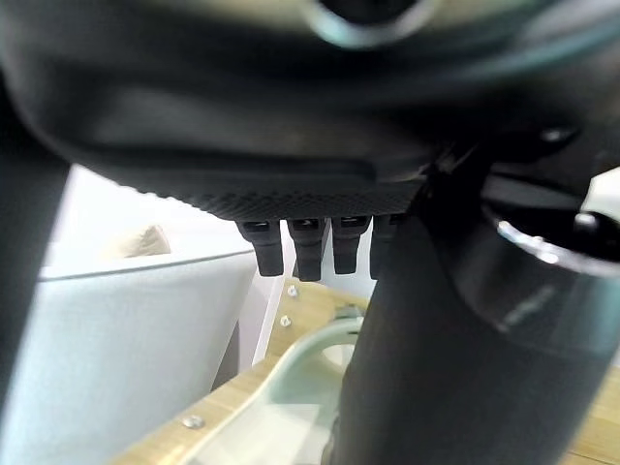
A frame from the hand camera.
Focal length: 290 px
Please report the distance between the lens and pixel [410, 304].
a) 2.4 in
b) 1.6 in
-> a
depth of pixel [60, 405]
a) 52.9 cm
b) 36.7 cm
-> b
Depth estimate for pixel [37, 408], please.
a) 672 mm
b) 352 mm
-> b
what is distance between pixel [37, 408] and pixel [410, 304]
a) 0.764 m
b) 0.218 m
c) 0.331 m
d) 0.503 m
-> d
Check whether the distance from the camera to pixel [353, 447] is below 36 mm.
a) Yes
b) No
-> b
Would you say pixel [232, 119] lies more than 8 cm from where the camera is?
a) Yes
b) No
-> b
